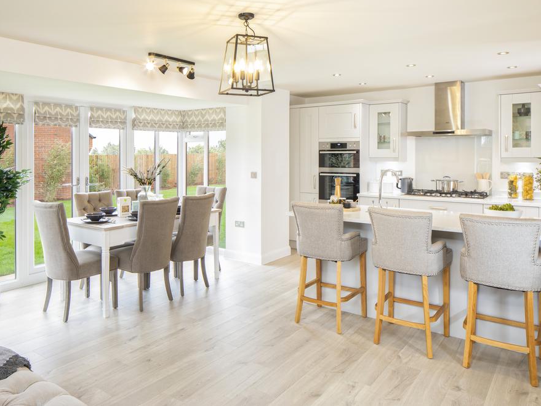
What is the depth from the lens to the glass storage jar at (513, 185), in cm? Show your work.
Opposite edges: (513, 173), (513, 198)
Real span across the line of sight ≈ 29.7 cm
Span in the image = 198 − 173 = 25 px
Focal length ≈ 450 px
Depth = focal length × real span / span in the image = 450 × 29.7 / 25 = 534.6 cm
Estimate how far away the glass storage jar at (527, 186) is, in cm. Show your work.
Opposite edges: (528, 173), (527, 200)
Real span across the line of sight ≈ 32.5 cm
Span in the image = √((528 − 527)² + (200 − 173)²) = 27 px
Depth = focal length × real span / span in the image = 450 × 32.5 / 27 = 541.7 cm
